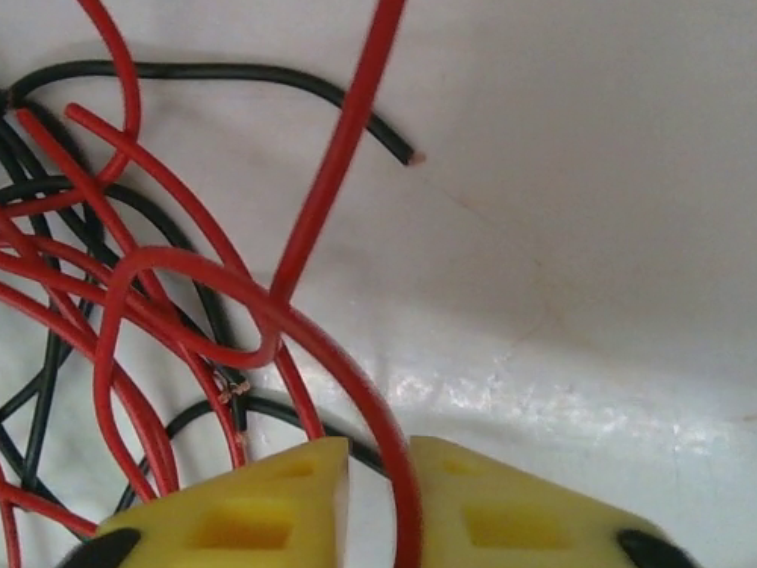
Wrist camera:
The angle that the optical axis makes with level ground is 64°.
